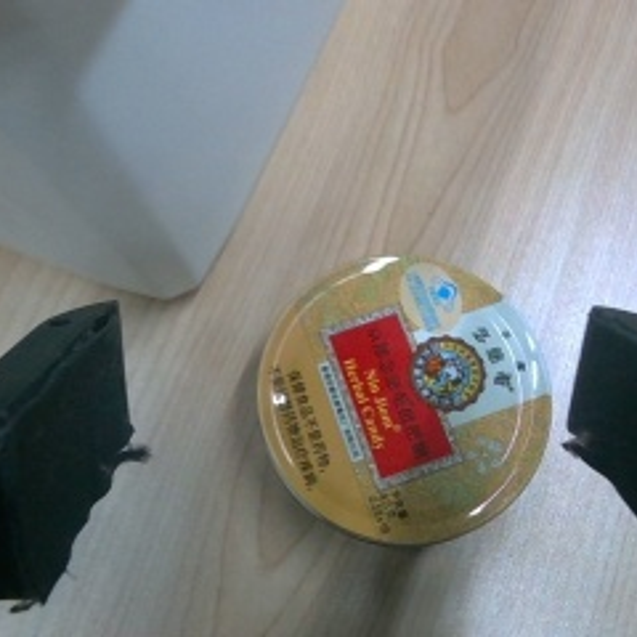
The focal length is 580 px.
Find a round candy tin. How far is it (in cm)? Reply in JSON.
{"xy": [407, 402], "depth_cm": 13.5}
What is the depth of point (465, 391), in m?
0.135
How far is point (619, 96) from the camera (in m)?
0.181
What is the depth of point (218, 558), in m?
0.151
